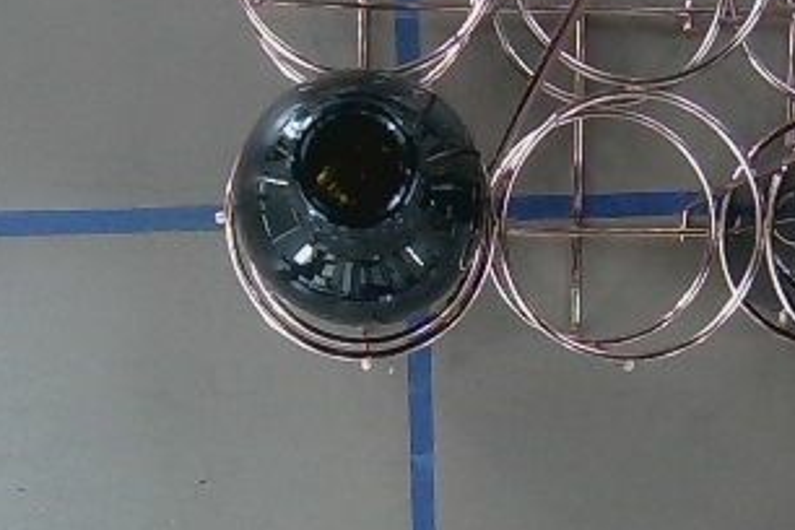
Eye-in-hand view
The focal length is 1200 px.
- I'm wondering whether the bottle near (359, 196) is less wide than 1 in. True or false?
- False.
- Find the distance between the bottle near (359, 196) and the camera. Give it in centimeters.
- About 24.1 cm from the camera.
